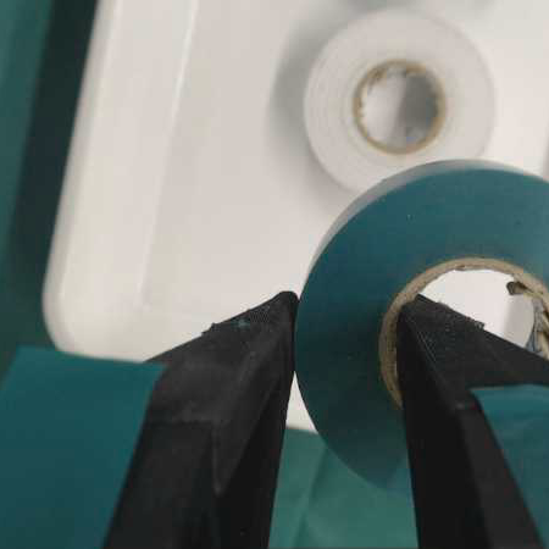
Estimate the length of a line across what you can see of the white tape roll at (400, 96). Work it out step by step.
True span: about 7.4 cm
Edge pixels: (306, 120), (484, 66)
Span in pixels = sqrt((484 - 306)^2 + (120 - 66)^2) = 186 px
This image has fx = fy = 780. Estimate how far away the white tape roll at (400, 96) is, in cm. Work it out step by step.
Depth = focal length * true span / span in pixels = 780 * 7.4 / 186 = 31.0 cm
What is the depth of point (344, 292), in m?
0.124
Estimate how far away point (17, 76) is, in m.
0.331
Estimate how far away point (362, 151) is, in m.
0.315
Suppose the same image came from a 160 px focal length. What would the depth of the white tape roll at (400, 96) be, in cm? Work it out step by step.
Depth = focal length * true span / span in pixels = 160 * 7.4 / 186 = 6.4 cm
